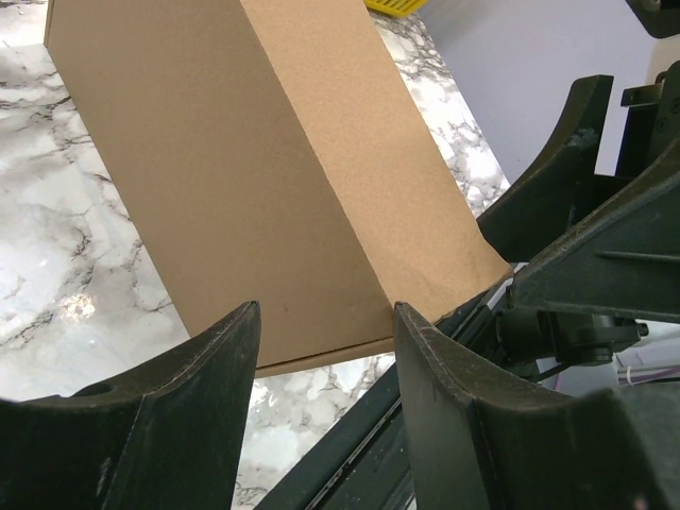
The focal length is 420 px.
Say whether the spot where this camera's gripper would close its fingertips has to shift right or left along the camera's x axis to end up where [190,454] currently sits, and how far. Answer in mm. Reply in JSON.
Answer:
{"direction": "left", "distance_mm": 24}

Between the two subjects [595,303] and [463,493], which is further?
[595,303]

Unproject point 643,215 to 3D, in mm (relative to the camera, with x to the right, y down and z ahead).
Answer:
(109, -16, 149)

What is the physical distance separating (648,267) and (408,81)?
19.60 inches

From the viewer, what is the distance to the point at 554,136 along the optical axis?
0.733 ft

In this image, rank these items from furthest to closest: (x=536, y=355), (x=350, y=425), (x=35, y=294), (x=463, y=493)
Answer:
(x=536, y=355) > (x=350, y=425) > (x=35, y=294) > (x=463, y=493)

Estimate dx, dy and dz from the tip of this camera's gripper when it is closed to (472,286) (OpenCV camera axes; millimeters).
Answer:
(59, -8, 21)

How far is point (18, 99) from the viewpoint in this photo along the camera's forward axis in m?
0.261

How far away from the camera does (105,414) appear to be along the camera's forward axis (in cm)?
5.4

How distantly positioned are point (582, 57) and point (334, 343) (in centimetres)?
64.3

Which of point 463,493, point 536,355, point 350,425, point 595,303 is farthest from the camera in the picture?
point 536,355

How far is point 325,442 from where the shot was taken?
32.8 centimetres

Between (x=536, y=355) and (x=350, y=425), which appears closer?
(x=350, y=425)

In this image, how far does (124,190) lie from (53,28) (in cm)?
10.8

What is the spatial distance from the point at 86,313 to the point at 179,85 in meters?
0.150

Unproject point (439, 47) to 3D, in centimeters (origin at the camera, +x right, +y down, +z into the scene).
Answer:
(16.8, -37.0, 71.9)

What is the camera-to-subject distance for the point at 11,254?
0.768 ft

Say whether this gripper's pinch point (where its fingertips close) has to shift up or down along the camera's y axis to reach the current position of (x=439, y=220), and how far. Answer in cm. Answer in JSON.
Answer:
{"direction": "up", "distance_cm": 3.5}

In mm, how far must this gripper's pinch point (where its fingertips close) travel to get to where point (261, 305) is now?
64

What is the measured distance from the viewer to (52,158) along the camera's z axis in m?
0.263

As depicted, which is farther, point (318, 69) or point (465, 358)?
point (318, 69)

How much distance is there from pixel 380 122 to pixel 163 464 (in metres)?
0.147

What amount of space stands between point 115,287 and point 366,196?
0.192m

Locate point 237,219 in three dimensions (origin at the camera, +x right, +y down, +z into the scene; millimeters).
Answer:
(-49, -19, 194)

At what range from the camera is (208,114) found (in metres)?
0.181

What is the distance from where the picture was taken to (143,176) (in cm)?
24.6

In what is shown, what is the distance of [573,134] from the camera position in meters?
0.210
